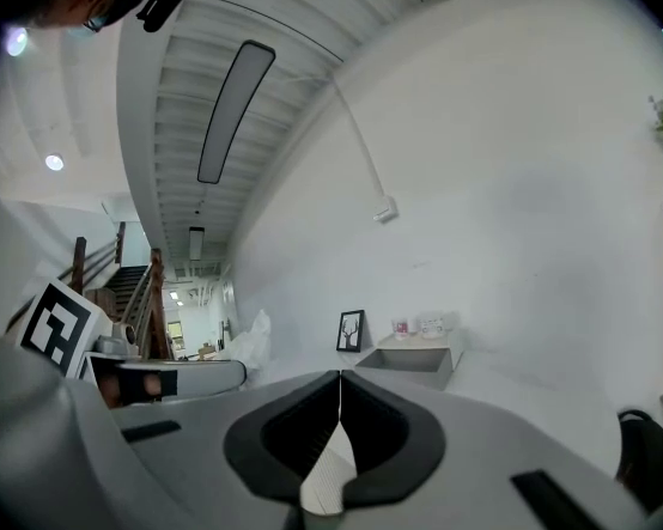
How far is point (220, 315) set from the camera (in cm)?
415.7

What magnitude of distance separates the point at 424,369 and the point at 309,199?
1.133 m

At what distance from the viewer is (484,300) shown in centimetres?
45.8

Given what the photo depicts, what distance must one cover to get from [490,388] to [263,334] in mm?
449

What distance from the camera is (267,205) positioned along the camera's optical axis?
1762 millimetres

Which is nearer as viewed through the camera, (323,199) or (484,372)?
(484,372)

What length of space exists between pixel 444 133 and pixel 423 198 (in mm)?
270

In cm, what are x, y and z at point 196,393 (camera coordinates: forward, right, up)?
(10.3, -10.6, -9.7)

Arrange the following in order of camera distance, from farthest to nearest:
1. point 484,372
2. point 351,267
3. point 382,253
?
point 351,267 → point 382,253 → point 484,372

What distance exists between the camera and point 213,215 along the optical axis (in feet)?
8.368

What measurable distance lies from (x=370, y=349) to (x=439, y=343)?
15.52 inches

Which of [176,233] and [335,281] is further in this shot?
[176,233]

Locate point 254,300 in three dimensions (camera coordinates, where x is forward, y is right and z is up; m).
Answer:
(2.120, -0.958, -0.435)

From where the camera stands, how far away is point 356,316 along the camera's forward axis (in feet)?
2.785

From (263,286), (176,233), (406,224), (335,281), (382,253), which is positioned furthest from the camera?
(176,233)

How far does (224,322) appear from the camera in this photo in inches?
149.54

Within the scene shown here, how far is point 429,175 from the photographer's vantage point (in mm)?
594

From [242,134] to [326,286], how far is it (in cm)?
164.8

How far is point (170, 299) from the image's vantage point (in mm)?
3790

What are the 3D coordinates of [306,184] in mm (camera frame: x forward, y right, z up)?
(1209, -171, 558)

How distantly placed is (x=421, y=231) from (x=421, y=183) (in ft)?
0.613

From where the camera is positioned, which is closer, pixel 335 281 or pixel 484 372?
pixel 484 372

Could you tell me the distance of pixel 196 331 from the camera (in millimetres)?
4126
